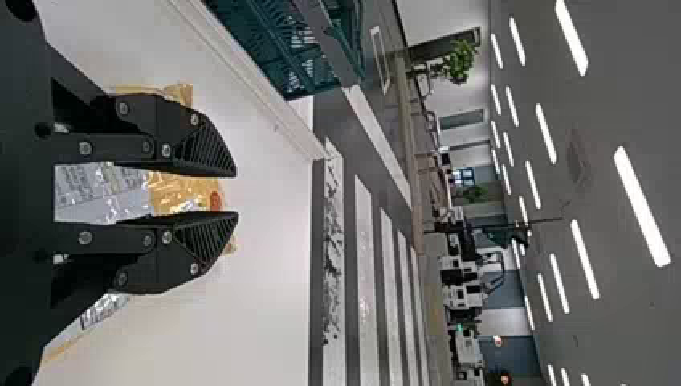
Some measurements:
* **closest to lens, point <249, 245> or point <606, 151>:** point <249, 245>
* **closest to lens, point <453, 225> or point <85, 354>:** point <85, 354>
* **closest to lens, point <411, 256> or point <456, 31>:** point <411, 256>
